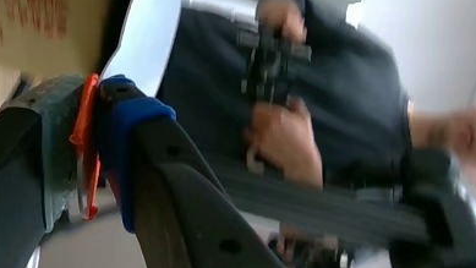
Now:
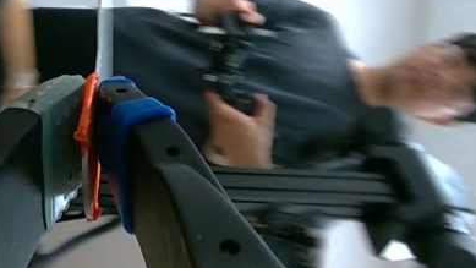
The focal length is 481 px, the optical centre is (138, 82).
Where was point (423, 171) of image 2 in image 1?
[467, 218]
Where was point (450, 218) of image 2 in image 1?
out of view
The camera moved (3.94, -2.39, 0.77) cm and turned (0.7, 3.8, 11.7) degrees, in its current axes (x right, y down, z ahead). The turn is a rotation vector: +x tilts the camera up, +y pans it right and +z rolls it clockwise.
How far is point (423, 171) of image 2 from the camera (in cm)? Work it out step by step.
Match in image 1: (467, 218)
Lens distortion: too large to triangulate
Estimated depth ≈ 78.3 cm
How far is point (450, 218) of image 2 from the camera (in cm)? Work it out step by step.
Match in image 1: out of view, so can't triangulate
Estimated depth ≈ 73.7 cm
